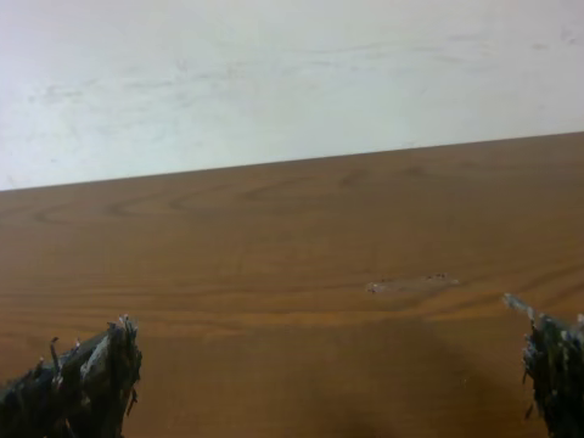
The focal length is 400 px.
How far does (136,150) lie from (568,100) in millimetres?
660

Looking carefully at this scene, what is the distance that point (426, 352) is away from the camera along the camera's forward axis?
11.30 inches

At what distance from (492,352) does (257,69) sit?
46.3 centimetres

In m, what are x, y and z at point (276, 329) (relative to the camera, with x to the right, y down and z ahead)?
(-0.012, 0.092, 0.332)

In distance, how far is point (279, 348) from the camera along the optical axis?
1.031 ft

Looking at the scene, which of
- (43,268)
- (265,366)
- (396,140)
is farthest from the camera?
(396,140)

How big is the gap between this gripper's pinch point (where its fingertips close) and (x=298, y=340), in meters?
0.23

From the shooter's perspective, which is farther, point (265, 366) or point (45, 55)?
point (45, 55)

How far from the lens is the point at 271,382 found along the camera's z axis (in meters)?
0.29

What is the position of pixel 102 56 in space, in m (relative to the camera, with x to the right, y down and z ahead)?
(-0.266, -0.230, 0.573)

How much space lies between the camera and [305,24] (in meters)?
0.53

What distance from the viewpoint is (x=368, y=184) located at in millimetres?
524

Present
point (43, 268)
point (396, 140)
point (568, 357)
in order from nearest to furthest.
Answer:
1. point (568, 357)
2. point (43, 268)
3. point (396, 140)

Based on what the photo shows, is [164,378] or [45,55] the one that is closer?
[164,378]

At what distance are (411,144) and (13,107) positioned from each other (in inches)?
23.99

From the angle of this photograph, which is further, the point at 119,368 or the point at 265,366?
the point at 265,366

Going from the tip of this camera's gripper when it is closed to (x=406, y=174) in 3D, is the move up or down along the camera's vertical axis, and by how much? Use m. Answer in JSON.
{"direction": "up", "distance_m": 0.095}

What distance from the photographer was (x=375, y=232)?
427 millimetres

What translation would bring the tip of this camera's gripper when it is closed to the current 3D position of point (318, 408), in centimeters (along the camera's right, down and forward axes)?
(1.1, 9.3, 17.0)

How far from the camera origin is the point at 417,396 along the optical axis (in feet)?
0.85

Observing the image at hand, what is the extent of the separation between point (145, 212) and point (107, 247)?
8.1 cm

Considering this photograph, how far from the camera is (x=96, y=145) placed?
64.6 cm

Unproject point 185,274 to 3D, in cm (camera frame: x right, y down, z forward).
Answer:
(-10.9, 5.7, 41.8)

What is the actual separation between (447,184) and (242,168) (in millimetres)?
312

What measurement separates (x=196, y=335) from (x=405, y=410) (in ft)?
0.59

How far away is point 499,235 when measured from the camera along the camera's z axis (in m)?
0.39

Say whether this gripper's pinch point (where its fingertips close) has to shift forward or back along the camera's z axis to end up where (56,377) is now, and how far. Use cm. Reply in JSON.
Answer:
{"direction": "back", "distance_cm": 1.9}
